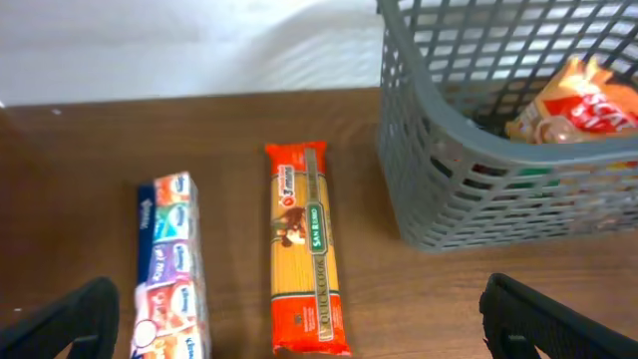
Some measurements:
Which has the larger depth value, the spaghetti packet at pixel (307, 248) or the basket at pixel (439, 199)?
the spaghetti packet

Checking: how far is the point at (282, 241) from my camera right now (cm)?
about 43.4 cm

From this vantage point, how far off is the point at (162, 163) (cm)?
about 54.5 cm

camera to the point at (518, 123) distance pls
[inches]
about 19.9 in

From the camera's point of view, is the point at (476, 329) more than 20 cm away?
yep

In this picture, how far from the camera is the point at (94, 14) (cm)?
about 49.6 cm

